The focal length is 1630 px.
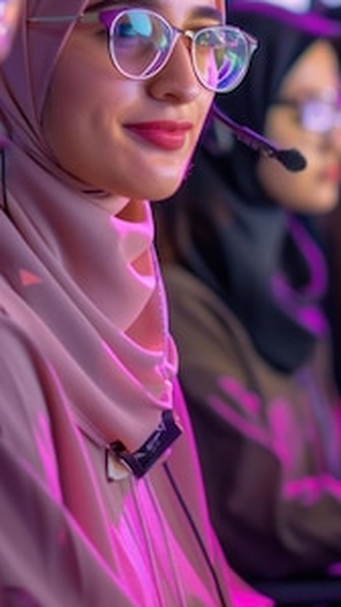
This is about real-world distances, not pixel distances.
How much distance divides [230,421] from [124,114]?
760 millimetres

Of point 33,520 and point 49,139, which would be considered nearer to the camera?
point 33,520

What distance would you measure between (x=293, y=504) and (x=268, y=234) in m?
0.41

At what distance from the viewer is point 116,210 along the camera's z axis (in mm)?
1586

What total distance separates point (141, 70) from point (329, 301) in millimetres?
1990

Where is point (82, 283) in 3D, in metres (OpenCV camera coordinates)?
(-0.08, -0.02, 1.51)

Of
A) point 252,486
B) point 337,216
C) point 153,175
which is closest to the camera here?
point 153,175

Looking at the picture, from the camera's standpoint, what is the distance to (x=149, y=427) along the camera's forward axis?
59.6 inches

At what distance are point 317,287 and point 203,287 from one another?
0.40 m

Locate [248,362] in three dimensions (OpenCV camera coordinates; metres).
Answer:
(0.11, 0.08, 2.29)

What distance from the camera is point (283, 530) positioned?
7.36 ft

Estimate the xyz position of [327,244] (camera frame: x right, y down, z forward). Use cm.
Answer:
(34, -13, 348)

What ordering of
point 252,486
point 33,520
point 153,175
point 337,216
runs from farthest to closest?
point 337,216
point 252,486
point 153,175
point 33,520

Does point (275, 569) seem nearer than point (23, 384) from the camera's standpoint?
No

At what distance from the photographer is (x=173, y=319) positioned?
2172 millimetres

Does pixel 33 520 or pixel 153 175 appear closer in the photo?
pixel 33 520

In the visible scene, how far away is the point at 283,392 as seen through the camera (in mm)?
2381

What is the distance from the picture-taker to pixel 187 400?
2184mm

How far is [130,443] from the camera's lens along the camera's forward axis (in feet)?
4.88

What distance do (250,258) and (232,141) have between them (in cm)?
20

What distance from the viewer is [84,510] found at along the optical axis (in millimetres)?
1389

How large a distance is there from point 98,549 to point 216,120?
27.0 inches

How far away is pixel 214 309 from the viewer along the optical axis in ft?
7.41
